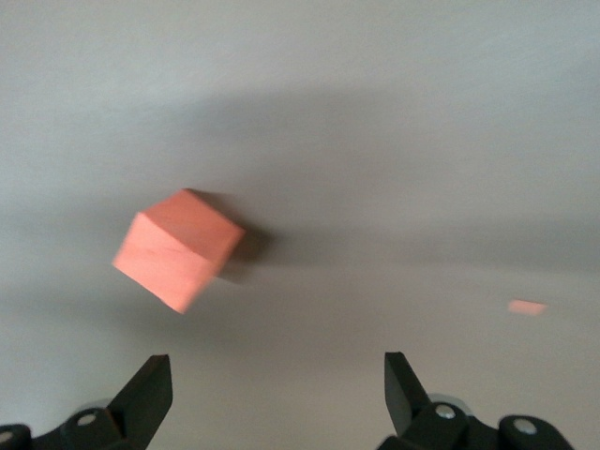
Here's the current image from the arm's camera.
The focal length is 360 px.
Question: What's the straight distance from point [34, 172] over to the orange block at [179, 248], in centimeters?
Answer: 20.7 cm

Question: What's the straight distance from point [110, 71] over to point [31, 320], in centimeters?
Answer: 32.6 cm

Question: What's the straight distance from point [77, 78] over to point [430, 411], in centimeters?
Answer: 35.0 cm

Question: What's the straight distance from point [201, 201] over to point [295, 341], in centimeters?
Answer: 15.8 cm

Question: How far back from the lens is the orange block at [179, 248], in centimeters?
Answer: 26.4 cm

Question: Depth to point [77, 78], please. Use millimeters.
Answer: 302 mm

